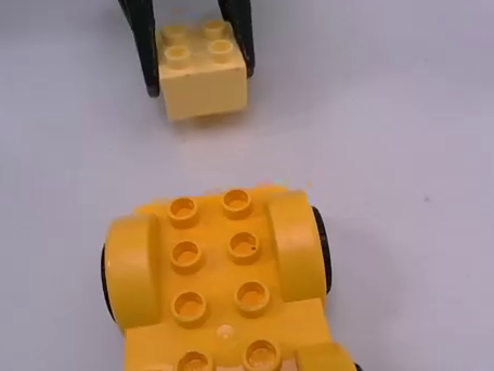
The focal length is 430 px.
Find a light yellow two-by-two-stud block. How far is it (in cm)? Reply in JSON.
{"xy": [202, 60], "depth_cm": 16.1}
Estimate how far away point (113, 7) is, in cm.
25.2
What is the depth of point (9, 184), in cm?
17.3
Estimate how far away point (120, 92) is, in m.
0.202
